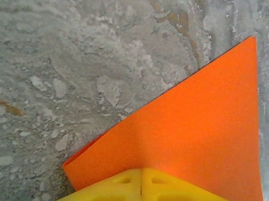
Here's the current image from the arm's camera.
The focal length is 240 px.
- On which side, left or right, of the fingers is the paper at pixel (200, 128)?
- Right!
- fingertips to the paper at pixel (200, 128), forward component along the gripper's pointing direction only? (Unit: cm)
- The paper at pixel (200, 128) is 1.9 cm ahead.
